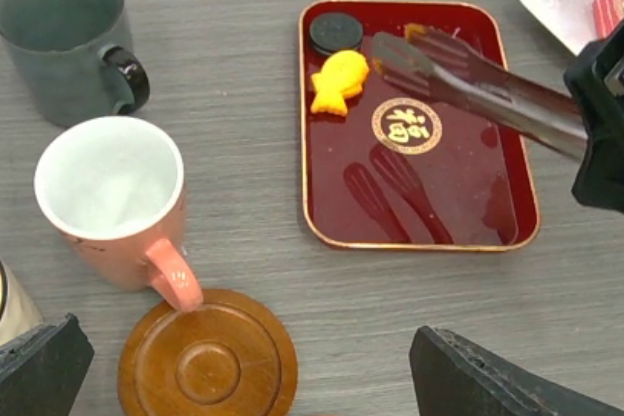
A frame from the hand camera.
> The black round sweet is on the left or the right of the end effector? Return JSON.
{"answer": "right"}
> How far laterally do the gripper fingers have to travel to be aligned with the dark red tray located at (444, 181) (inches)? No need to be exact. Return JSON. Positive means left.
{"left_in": -6}
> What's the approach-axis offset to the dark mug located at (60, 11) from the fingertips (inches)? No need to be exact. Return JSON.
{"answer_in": 14}
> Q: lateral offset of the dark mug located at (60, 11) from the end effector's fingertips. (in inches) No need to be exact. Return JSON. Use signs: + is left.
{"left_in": 6}
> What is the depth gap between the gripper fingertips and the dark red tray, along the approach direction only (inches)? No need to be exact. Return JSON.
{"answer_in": 10}
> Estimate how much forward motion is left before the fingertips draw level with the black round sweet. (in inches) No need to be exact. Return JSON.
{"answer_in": 15}
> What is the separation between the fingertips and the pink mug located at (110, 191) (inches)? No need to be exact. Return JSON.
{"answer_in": 10}
